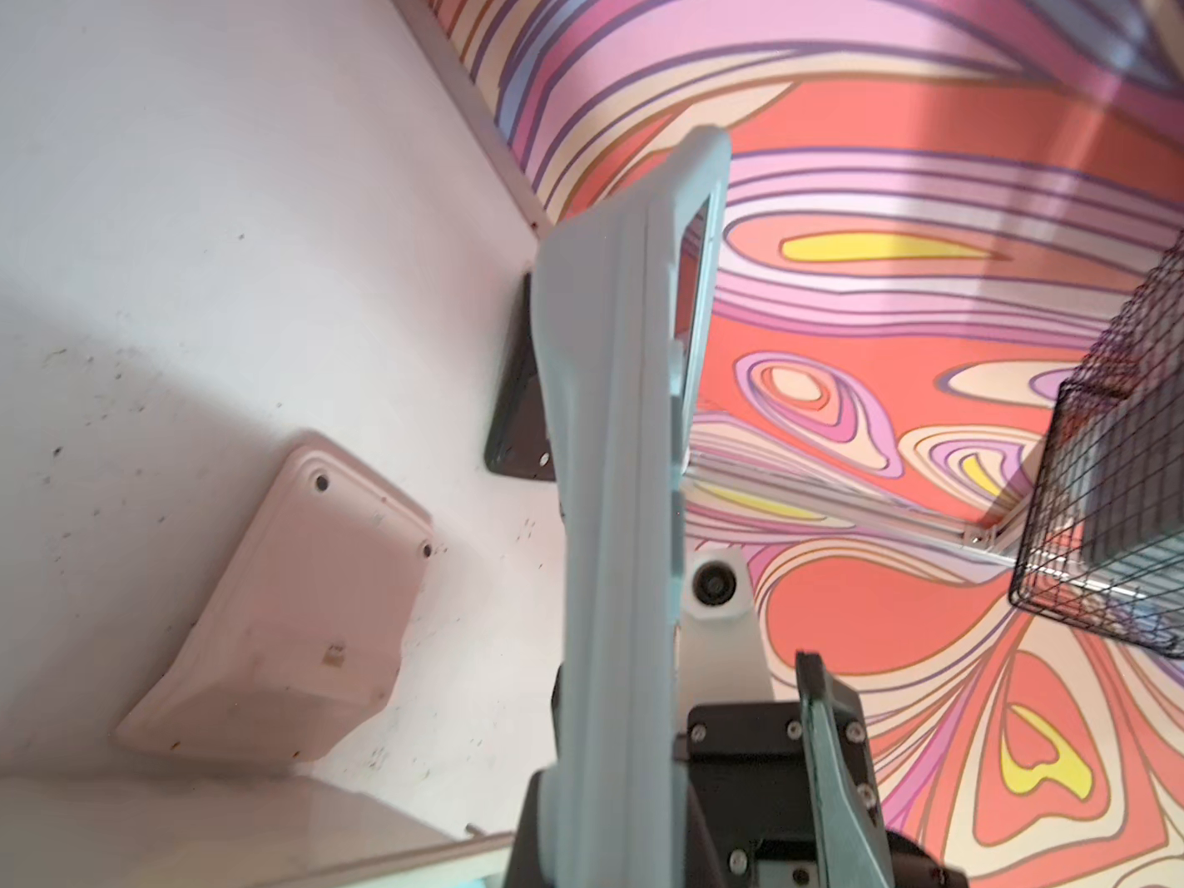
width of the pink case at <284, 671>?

around 4.3 in

